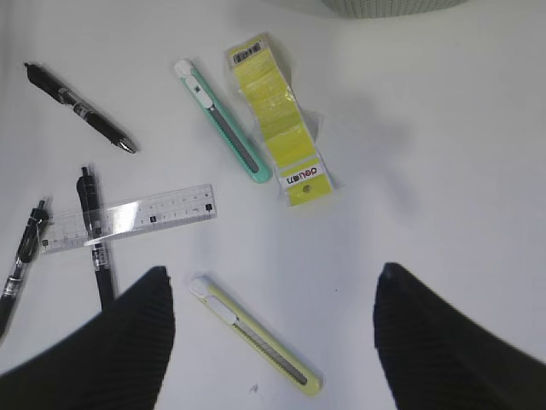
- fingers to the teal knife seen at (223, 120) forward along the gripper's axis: 0.245 m
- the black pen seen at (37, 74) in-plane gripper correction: Left by 0.213 m, up by 0.007 m
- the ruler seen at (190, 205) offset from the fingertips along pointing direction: 0.224 m
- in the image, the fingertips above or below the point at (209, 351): Above
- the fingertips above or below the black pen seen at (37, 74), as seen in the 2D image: Below
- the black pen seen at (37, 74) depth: 0.396 m
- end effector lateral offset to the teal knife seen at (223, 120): Left by 0.035 m
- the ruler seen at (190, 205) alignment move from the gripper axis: Left by 0.065 m, down by 0.089 m
